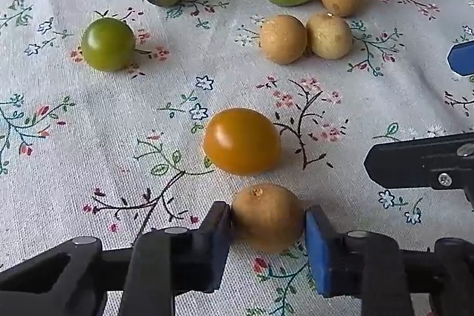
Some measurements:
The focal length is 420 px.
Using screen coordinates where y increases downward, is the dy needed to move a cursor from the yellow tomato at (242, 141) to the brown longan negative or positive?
Positive.

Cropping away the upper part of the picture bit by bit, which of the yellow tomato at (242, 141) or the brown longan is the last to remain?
The brown longan.

